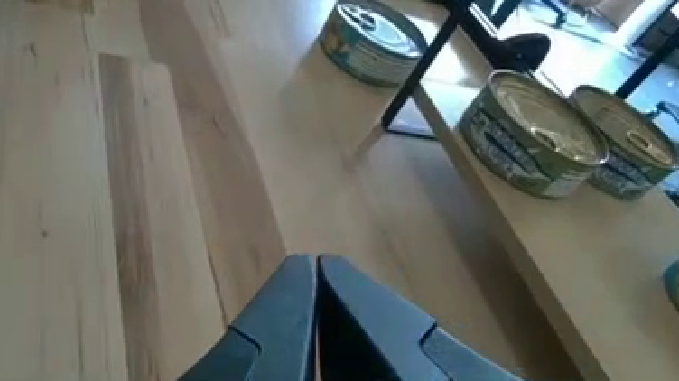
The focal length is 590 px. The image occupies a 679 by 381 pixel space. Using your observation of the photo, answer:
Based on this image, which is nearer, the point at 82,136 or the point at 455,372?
the point at 455,372

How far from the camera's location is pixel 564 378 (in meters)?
0.342

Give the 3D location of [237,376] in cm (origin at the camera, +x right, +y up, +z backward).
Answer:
(-1.1, -2.0, -6.2)

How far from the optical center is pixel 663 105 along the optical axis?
3.507m

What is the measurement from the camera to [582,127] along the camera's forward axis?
1.335ft

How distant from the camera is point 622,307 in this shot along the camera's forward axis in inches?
13.15

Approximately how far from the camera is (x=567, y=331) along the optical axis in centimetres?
30.4

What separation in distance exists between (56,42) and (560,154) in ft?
0.990

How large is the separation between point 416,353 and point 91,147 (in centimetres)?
26.0

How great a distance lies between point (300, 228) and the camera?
0.322 metres

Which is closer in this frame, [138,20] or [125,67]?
[125,67]

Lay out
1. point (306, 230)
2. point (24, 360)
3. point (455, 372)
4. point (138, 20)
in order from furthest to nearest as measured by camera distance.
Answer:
point (138, 20), point (306, 230), point (24, 360), point (455, 372)

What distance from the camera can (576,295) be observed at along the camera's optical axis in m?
0.322

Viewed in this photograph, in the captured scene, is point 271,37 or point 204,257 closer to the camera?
point 204,257

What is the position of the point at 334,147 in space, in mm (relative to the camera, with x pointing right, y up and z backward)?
(-4, 29, -392)

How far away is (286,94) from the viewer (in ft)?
1.342

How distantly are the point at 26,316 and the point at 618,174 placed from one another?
1.216 ft

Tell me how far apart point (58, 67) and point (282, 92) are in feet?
0.496

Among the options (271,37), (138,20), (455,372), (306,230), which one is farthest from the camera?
(271,37)

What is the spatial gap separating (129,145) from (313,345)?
0.842 feet

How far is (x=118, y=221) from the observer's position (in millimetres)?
265

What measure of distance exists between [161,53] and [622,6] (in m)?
4.540

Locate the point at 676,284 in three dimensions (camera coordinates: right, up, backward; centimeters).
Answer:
(19.1, -5.4, -36.3)
